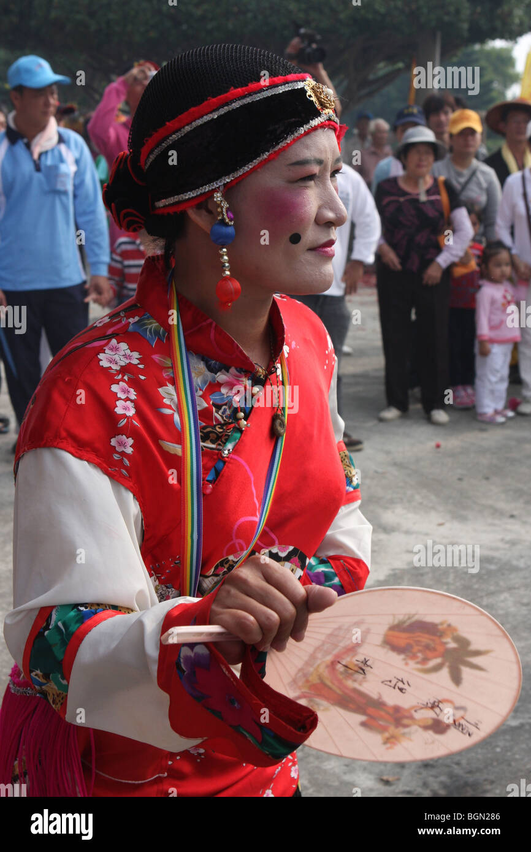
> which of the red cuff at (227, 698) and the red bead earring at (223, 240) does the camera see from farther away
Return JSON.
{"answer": "red bead earring"}
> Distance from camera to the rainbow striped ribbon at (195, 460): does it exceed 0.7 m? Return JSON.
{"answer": true}
